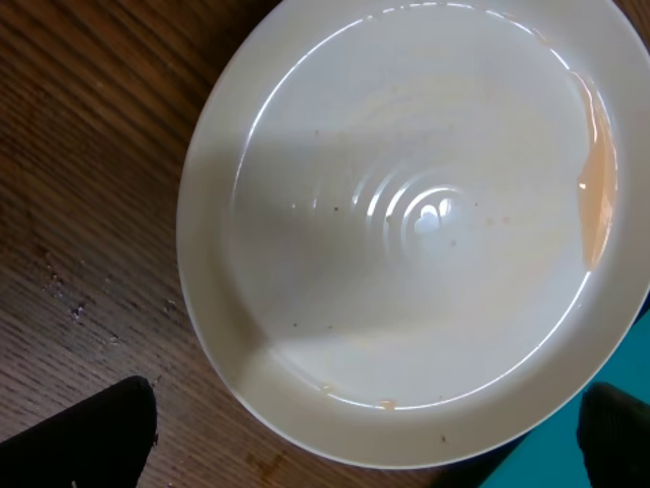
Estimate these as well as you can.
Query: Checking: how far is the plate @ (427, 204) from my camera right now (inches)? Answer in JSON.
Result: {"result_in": 6.7}
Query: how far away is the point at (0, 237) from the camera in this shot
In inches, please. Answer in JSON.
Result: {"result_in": 6.0}
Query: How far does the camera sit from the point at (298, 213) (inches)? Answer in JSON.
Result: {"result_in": 6.4}
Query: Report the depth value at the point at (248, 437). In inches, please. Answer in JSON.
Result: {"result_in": 7.5}
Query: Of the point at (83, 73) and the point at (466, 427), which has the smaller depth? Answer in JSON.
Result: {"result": "point at (83, 73)"}
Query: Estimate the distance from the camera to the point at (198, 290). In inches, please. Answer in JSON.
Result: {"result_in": 5.8}
